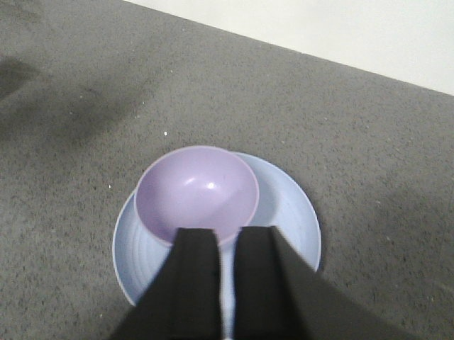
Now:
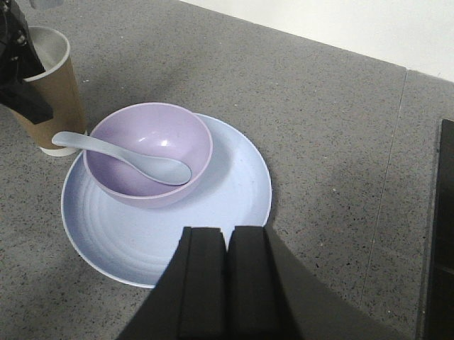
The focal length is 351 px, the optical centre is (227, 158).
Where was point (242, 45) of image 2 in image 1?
[289, 77]
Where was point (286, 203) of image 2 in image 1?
[336, 252]
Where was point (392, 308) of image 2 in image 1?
out of view
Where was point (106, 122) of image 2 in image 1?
[155, 165]
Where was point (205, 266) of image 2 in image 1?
on the gripper
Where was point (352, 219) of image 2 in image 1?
[407, 273]
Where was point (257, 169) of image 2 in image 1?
[304, 215]
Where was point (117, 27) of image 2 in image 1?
[167, 61]
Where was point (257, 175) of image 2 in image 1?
[305, 221]
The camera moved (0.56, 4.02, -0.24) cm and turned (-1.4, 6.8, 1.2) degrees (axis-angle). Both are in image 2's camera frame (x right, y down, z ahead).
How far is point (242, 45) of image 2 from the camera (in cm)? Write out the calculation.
Same point in image 1: (289, 77)
Lens distortion: small
Without the rotation = (289, 77) rotated by (1.4, -6.8, -1.2) degrees = (245, 68)
Shift in y = 68 − 45 = 23 px
Pixels from centre = 68 − 158 = -90 px
Depth = (focal length × move down − pixels from centre × move ahead) ÷ shift = (351 × 4.02 − (-90) × (-0.24)) ÷ 23 = (1411.02 − 21.6) ÷ 23 = 1389.42 ÷ 23 = 60.4 cm
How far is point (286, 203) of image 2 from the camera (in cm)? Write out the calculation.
Same point in image 1: (336, 252)
Lens distortion: small
Without the rotation = (336, 252) rotated by (1.4, -6.8, -1.2) degrees = (293, 238)
Shift in y = 238 − 203 = 35 px
Pixels from centre = 238 − 158 = 80 px
Depth = (focal length × move down − pixels from centre × move ahead) ÷ shift = (351 × 4.02 − 80 × (-0.24)) ÷ 35 = (1411.02 − (-19.2)) ÷ 35 = 1430.22 ÷ 35 = 40.9 cm
